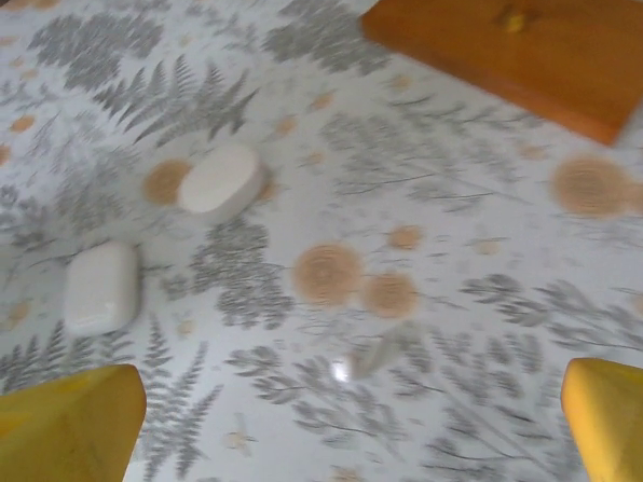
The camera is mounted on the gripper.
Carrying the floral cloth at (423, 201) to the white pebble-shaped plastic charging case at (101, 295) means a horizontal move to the left in the frame.
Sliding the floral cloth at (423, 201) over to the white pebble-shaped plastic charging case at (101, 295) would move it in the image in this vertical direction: down.
